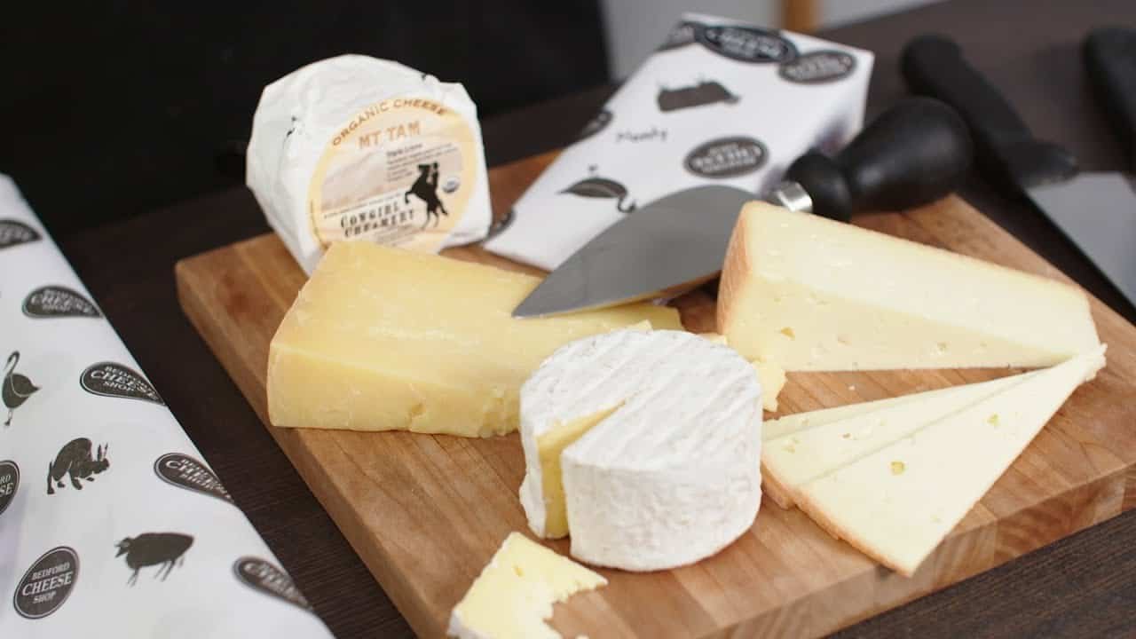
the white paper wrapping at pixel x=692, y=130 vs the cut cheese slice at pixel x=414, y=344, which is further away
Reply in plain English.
Of the white paper wrapping at pixel x=692, y=130 and the cut cheese slice at pixel x=414, y=344, the one sitting further away is the white paper wrapping.
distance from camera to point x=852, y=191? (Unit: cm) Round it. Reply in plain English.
The range from the camera to point x=852, y=191 is 75 cm.
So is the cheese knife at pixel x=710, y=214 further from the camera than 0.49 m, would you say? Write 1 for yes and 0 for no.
1
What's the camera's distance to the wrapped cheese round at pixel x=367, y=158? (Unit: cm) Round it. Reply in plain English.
The wrapped cheese round at pixel x=367, y=158 appears at a camera distance of 73 cm.
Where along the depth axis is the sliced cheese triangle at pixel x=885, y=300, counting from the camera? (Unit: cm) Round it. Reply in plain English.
The range from the camera to the sliced cheese triangle at pixel x=885, y=300 is 68 cm.
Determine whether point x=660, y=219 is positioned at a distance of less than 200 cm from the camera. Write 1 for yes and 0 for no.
1
